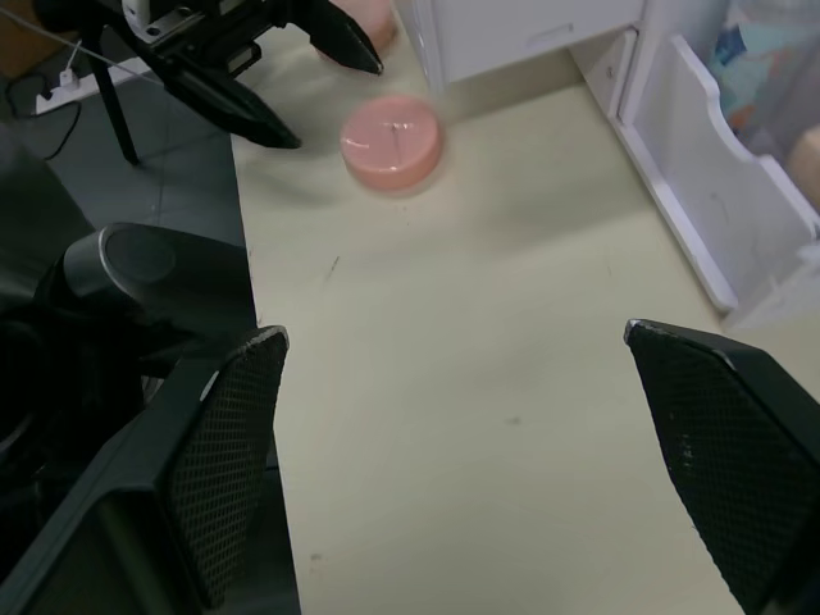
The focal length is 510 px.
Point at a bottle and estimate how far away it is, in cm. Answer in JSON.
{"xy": [766, 35], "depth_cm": 17.5}
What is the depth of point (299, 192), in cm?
27.8
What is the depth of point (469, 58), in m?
0.198
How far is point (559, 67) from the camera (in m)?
0.286
